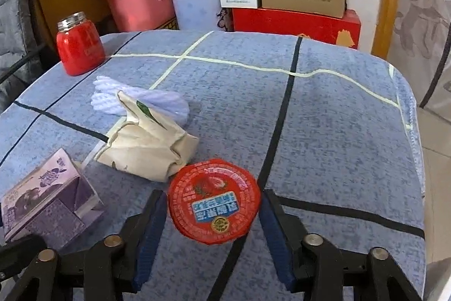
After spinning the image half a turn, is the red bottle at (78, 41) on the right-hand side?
Yes
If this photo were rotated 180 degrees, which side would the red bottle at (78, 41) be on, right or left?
Right
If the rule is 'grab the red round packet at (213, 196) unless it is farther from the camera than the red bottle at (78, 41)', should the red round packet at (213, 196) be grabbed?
Yes
